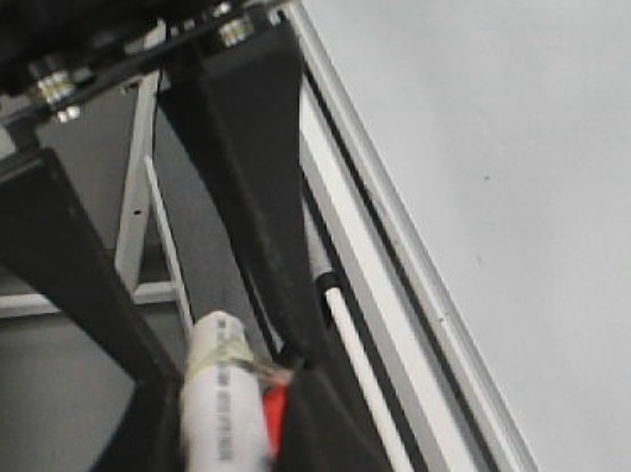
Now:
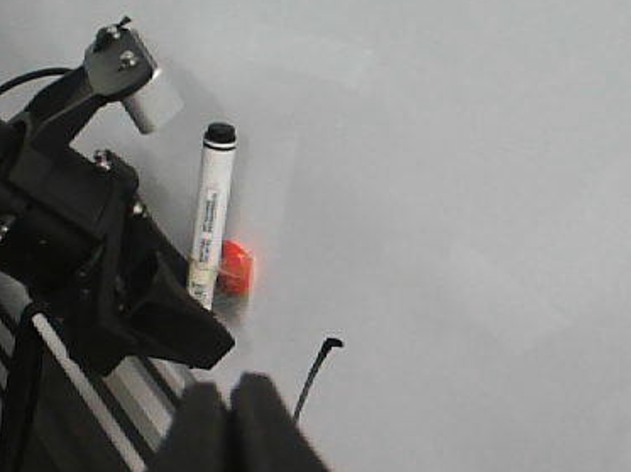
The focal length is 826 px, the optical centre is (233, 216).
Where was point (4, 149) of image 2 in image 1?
moved
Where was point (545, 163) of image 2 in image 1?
out of view
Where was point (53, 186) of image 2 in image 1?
moved
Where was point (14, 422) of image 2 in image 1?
hidden
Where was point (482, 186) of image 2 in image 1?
out of view
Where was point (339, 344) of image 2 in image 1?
out of view
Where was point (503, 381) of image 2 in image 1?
out of view
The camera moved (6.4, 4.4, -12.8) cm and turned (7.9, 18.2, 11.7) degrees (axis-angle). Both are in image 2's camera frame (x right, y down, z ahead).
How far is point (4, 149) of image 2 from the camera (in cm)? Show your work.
In image 1: it moved, so can't triangulate
Depth by eye ≈ 33.9 cm
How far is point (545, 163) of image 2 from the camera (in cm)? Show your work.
In image 1: out of view, so can't triangulate
Depth by eye ≈ 28.1 cm
